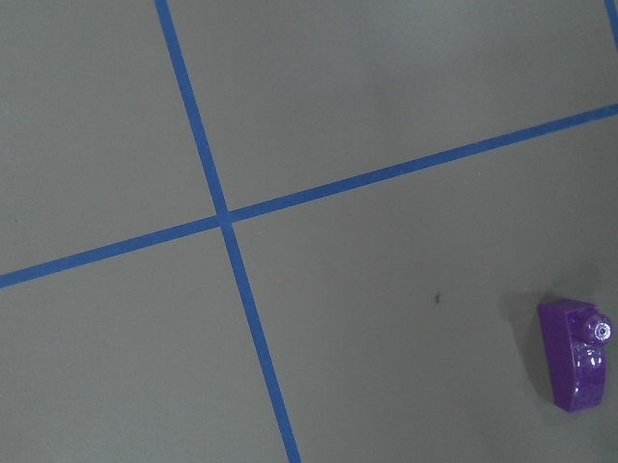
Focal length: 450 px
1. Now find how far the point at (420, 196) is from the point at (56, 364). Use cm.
33.8 centimeters.
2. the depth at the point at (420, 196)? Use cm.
40.1 centimeters.
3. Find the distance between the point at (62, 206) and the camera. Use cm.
36.7 centimeters.
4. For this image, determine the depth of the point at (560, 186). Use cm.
41.5 centimeters.
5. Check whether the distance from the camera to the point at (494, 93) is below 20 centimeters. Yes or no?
No.
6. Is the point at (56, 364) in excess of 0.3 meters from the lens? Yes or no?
Yes.
